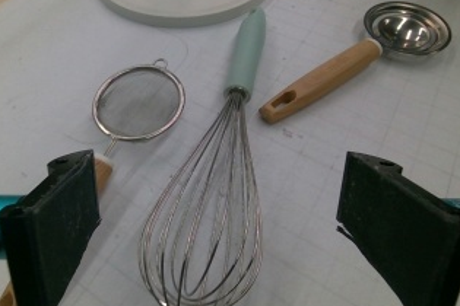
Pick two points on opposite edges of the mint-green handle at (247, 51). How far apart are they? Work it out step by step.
Physical size ≈ 2.2 cm
Edge pixels: (234, 48), (260, 54)
Size in pixels = √((260 − 234)² + (54 − 48)²) = 27 px
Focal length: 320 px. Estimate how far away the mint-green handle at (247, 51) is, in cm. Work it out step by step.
Depth = focal length × physical size ÷ size in pixels = 320 × 2.2 ÷ 27 = 26.1 cm
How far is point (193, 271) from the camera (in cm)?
19.1
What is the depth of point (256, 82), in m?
0.272
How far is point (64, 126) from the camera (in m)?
0.254
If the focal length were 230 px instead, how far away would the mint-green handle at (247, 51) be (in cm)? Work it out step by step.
Depth = focal length × physical size ÷ size in pixels = 230 × 2.2 ÷ 27 = 18.7 cm
